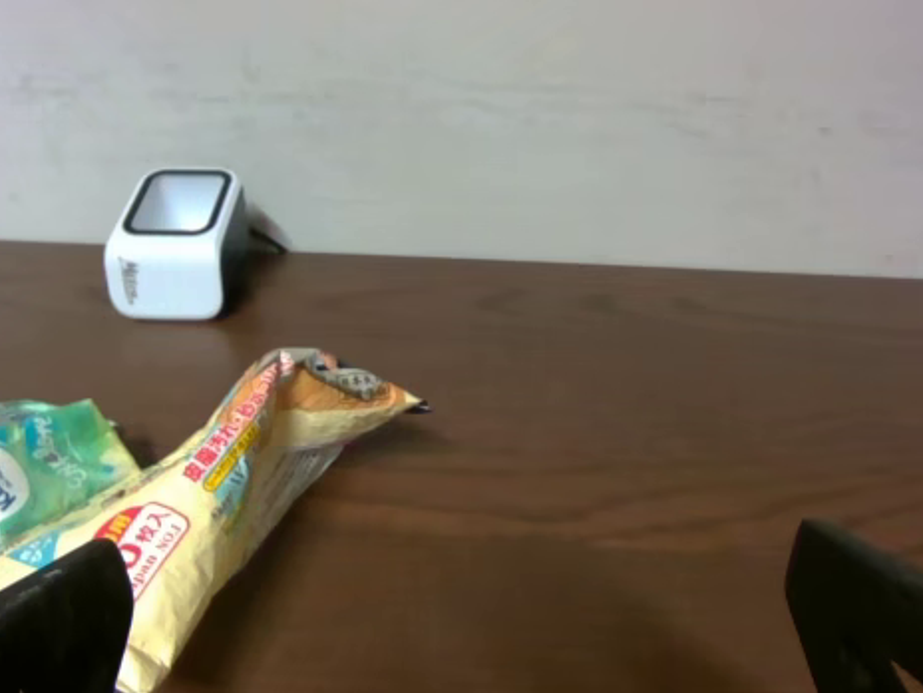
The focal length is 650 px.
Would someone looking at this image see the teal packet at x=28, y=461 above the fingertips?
Yes
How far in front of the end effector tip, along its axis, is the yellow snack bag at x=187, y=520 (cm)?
Around 11.5 cm
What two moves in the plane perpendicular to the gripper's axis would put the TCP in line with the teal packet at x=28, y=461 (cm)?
Left: 18.9 cm, then down: 9.2 cm
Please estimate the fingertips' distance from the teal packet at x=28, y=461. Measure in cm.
Around 27.0 cm
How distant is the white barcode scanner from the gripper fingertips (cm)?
Around 44.8 cm
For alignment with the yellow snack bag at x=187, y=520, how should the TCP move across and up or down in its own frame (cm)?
Left: 9.4 cm, then down: 8.0 cm
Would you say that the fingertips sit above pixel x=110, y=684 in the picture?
Yes
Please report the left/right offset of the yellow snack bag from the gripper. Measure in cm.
Left: 9.4 cm
